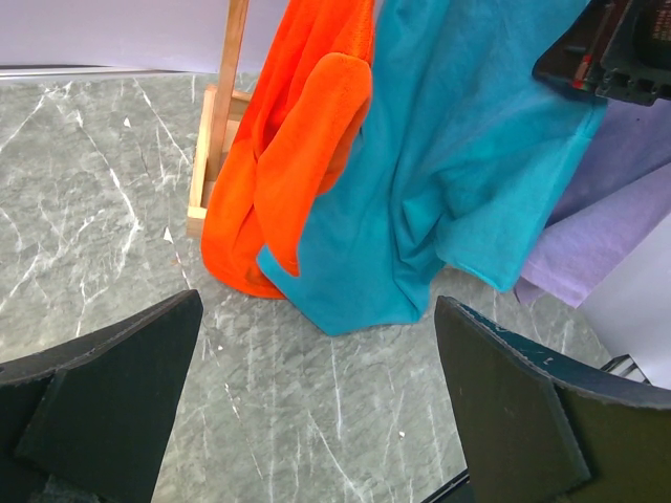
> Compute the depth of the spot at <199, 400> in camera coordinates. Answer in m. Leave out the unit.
0.445
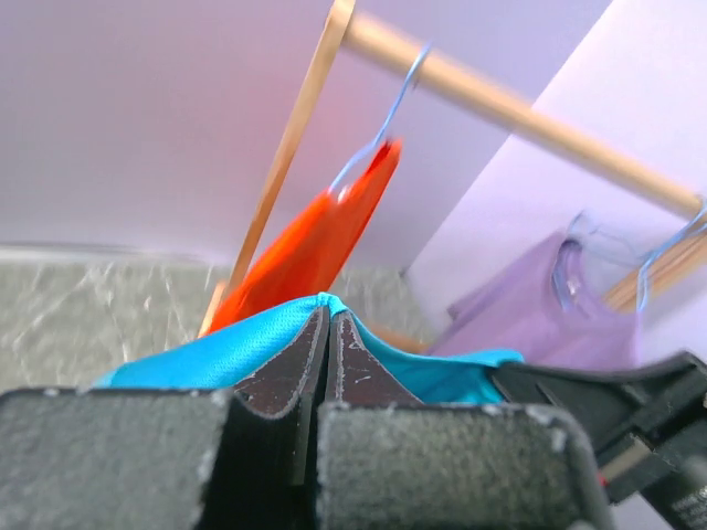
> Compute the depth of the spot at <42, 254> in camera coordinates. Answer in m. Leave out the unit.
0.731
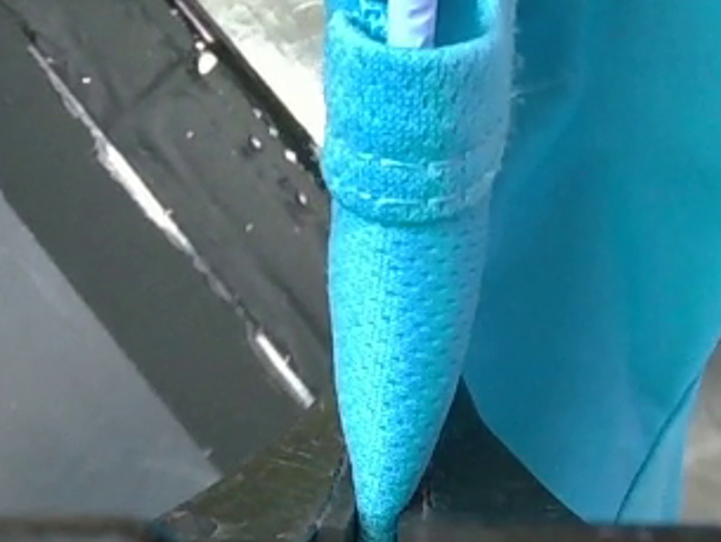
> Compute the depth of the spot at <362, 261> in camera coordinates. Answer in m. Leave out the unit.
0.080
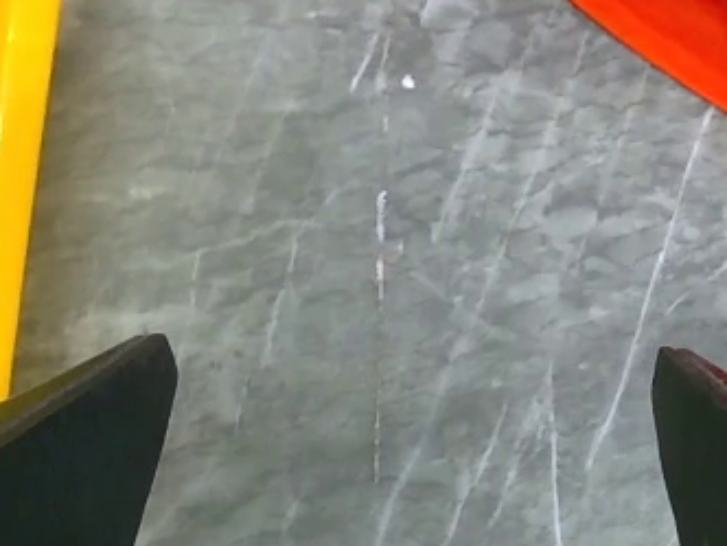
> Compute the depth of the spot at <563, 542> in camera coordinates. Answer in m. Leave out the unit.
0.349
